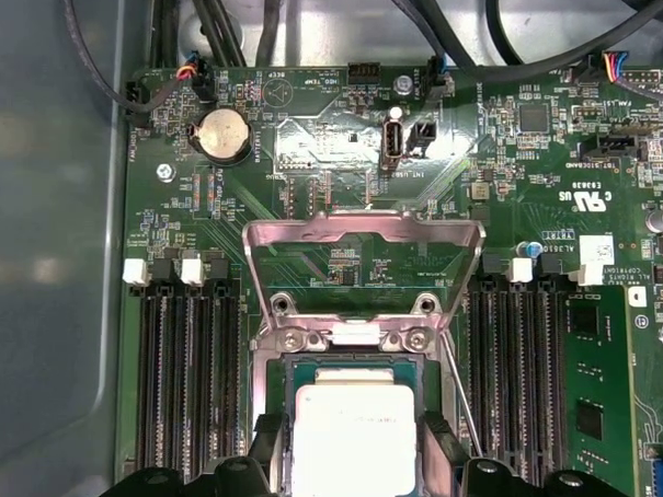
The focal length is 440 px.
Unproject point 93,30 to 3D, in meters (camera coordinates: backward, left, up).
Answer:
(-0.153, 0.085, 0.078)

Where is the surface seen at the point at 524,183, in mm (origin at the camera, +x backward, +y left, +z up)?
(-171, -76, 26)

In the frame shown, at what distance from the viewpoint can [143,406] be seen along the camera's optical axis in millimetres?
162

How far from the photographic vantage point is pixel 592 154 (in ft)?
0.554

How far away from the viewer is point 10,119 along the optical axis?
114mm

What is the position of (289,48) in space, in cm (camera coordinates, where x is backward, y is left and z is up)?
(-19.3, 1.8, 8.9)

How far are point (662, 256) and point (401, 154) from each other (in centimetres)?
11.0

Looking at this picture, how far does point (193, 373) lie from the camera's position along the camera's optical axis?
16.2 centimetres

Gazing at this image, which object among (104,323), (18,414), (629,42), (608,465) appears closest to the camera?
(18,414)

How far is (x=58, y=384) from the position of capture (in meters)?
0.133

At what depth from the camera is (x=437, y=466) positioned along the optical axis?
12.5cm

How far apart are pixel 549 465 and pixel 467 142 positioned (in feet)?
0.410

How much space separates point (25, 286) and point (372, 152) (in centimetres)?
12.4

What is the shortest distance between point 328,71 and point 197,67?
5.1 cm

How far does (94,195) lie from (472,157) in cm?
14.3

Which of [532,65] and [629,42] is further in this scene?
[629,42]

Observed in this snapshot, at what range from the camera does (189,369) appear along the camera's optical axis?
16.3cm

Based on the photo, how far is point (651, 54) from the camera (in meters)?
0.187

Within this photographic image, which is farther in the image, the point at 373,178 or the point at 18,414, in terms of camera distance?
the point at 373,178

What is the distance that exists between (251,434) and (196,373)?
0.030m

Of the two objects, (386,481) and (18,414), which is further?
(386,481)

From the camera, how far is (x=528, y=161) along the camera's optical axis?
172 mm

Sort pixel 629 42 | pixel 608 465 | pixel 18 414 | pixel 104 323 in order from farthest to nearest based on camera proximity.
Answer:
pixel 629 42
pixel 104 323
pixel 608 465
pixel 18 414
